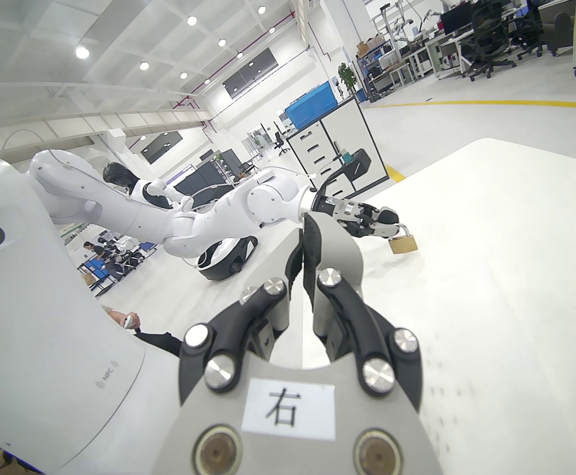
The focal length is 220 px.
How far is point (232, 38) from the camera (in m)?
5.683
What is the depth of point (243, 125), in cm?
639.2
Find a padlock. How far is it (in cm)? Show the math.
Position in the image: (401, 244)
Opposite edges: (389, 244), (411, 235)
Size in the image = sqrt((411 - 389)^2 + (244 - 235)^2) = 24 px
Real size ≈ 4.4 cm
Depth = focal length * real size / size in the image = 220 * 4.4 / 24 = 40.3 cm
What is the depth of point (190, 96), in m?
6.268
